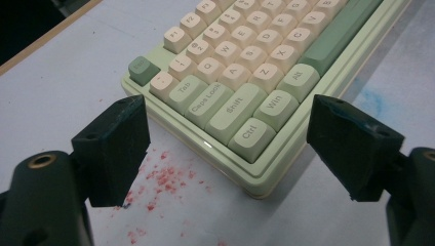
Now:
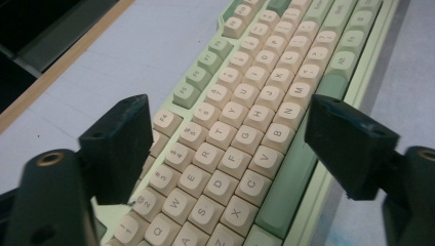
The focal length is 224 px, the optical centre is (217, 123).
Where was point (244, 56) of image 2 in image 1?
out of view
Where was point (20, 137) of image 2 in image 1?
[77, 34]
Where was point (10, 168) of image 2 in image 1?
[68, 54]
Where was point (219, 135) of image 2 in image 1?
[270, 6]
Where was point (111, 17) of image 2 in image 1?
out of view
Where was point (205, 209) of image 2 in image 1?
[253, 51]
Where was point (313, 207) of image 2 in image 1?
[353, 55]
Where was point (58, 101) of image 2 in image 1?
[113, 9]
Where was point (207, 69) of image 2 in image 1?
out of view
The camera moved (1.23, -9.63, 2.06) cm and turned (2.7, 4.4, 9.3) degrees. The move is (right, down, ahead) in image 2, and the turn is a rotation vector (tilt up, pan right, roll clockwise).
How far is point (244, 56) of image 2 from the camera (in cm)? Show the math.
In image 1: out of view, so can't triangulate
Depth by eye ≈ 18.7 cm
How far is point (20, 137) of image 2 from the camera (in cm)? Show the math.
In image 1: (77, 34)
Lens distortion: small
Without the rotation = (77, 34) rotated by (-2.7, -4.4, -9.3) degrees = (42, 67)
Parallax in y = 67 - 137 = -70 px
Pixels from centre = 67 - 123 = -56 px
Depth = (focal length · move down - pixels from centre · move ahead) / parallax = (224 · (-9.63) - (-56) · 2.06) / (-70) = (-2157.12 - (-115.36)) / (-70) = -2041.76 / (-70) = 29.2 cm
